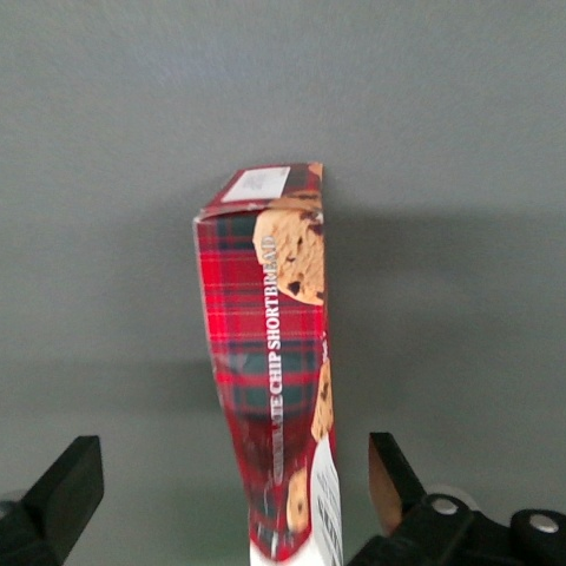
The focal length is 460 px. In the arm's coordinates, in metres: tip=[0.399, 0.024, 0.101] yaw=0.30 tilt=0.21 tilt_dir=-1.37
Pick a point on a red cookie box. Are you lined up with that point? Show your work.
Red cookie box: at (274, 379)
Going straight down, the gripper lands at: (231, 435)
Error right in the image ≈ 0.015 m
Error up in the image ≈ 0.026 m
Image right, in the arm's axes = (cos(yaw), sin(yaw)) = (cos(0.30), sin(0.30)) = (0.955, 0.296)
Image up, in the arm's axes = (-sin(yaw), cos(yaw)) = (-0.296, 0.955)
Move = error right × image right + error up × image up = 0.015 × (0.955, 0.296) + 0.026 × (-0.296, 0.955) = (0.007, 0.029) m
New position = tip + move = (0.399, 0.024) + (0.007, 0.029) = (0.406, 0.053) m
Distance to move = √(0.007² + 0.029²) = 0.030 m
Lined up (within 0.02 m)? 0.030 ≥ 0.02, so no
